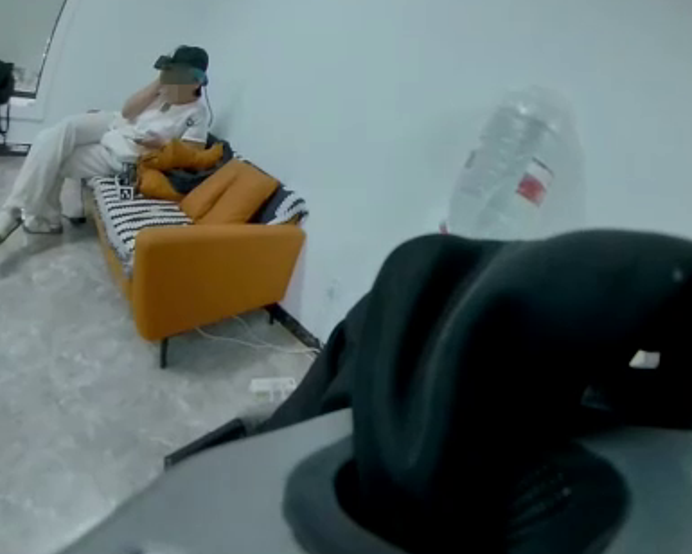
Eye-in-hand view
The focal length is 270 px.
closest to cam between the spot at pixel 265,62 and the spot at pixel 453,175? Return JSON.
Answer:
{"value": "spot at pixel 453,175"}
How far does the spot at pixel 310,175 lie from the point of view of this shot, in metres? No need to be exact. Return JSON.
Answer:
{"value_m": 1.19}
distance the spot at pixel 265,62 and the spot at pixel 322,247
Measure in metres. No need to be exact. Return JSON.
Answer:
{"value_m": 1.09}
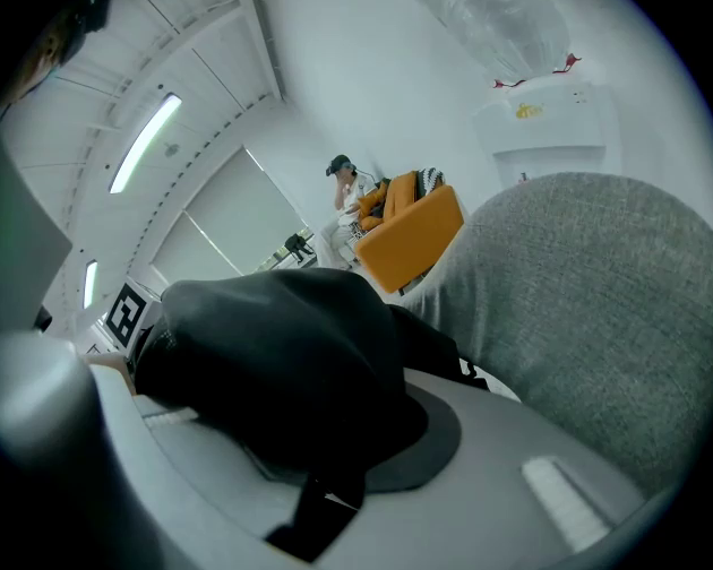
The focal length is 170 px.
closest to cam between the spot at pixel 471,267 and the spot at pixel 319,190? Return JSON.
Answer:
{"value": "spot at pixel 471,267"}
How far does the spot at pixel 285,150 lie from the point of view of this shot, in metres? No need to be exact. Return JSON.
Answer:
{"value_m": 2.25}
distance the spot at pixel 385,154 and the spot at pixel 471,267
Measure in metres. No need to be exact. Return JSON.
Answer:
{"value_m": 1.43}
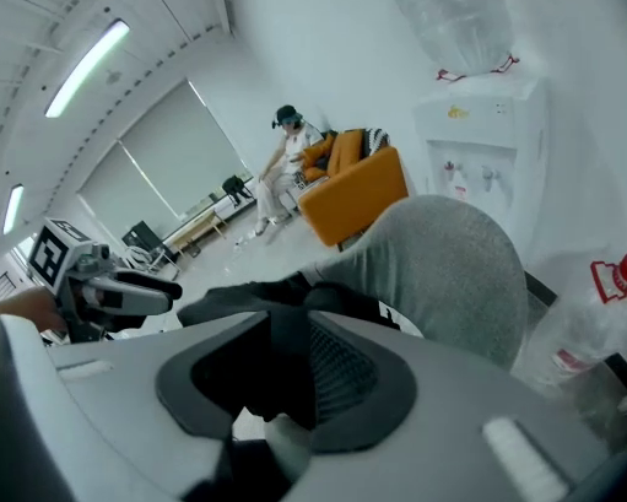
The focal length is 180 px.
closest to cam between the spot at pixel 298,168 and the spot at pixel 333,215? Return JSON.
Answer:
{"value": "spot at pixel 333,215"}
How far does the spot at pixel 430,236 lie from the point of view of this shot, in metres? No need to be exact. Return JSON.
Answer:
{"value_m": 0.25}
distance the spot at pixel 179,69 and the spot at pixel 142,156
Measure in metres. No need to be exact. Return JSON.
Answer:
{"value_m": 1.65}
